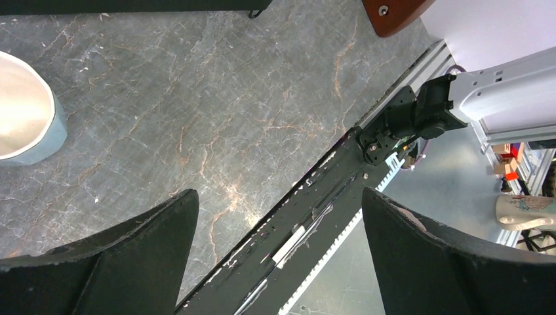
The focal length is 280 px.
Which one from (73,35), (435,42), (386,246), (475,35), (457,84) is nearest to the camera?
(386,246)

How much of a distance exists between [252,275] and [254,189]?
12.2 cm

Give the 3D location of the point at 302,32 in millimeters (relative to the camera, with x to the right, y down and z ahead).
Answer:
(34, -215, 482)

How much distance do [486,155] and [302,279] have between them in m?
0.632

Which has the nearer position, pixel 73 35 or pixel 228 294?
pixel 73 35

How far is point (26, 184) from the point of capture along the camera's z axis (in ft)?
0.955

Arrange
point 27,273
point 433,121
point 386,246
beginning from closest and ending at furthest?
point 27,273 → point 386,246 → point 433,121

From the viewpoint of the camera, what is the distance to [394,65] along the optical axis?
0.595m

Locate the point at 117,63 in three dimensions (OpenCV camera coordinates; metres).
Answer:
(-0.200, -0.115, 0.341)

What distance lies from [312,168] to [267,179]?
87mm

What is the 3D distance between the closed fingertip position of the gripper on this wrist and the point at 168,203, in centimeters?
5.5

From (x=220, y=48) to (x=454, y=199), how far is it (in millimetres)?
606

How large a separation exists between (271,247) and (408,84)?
0.454m

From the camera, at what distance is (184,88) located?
14.88 inches

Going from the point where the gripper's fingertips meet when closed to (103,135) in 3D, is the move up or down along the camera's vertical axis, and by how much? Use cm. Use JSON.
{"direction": "up", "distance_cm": 4.5}

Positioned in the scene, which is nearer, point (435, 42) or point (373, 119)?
point (373, 119)

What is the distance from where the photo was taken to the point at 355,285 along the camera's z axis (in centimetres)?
49.0

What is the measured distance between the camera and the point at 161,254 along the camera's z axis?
10.4 centimetres

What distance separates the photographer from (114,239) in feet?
0.272

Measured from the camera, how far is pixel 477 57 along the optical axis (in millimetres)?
672

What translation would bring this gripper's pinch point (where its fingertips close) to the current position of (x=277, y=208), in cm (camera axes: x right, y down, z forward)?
(-0.5, 5.8, 28.6)

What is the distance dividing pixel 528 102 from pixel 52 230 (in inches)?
22.89

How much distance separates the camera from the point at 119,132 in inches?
13.24

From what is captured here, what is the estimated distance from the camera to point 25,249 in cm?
28.7

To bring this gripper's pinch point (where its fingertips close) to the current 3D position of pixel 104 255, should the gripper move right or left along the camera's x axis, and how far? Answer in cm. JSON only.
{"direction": "left", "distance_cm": 4.3}

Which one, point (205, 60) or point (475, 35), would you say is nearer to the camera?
point (205, 60)

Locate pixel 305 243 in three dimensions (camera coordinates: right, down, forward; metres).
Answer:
(0.036, 0.133, 0.447)
